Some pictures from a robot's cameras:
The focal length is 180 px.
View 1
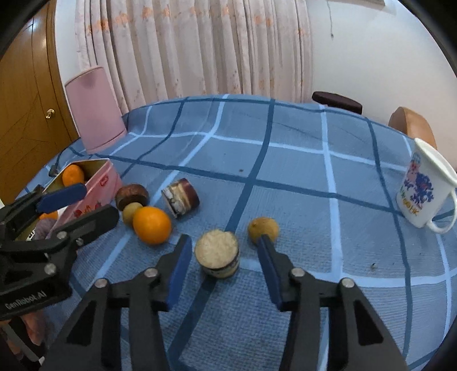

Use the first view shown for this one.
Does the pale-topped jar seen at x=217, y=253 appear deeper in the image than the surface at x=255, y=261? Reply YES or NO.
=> NO
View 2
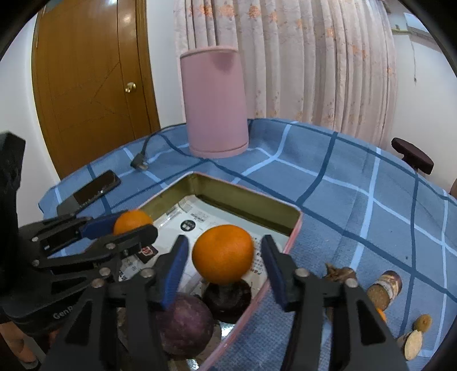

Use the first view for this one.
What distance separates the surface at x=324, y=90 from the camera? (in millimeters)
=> 1755
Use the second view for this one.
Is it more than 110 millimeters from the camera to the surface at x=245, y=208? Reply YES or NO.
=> YES
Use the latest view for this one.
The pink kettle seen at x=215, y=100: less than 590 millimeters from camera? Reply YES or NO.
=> YES
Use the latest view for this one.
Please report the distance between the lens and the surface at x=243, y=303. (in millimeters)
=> 113
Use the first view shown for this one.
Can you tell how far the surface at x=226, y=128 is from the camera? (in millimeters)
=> 318
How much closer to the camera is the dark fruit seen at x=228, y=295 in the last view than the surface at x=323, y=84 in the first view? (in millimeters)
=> 1592
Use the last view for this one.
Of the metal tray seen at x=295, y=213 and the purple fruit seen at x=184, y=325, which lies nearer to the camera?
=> purple fruit
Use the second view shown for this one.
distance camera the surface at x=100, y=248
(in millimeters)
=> 92
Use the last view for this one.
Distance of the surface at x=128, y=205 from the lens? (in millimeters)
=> 243
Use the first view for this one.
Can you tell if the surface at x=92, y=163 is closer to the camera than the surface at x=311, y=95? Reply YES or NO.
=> YES
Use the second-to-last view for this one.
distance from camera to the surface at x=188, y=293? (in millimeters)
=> 123
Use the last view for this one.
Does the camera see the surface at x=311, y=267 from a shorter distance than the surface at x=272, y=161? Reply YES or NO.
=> YES
